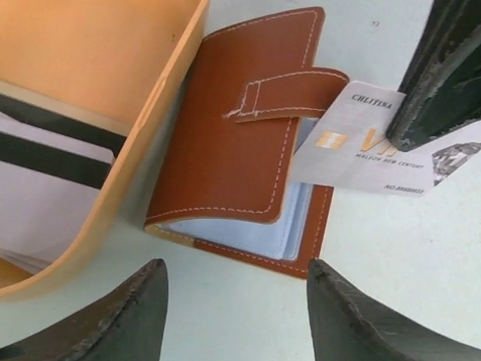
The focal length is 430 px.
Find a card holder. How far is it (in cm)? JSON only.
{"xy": [228, 209], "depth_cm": 15.9}
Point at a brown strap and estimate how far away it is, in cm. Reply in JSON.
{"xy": [293, 95], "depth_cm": 16.2}
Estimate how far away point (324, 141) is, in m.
0.167
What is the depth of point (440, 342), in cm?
8.0
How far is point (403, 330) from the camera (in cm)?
8.6
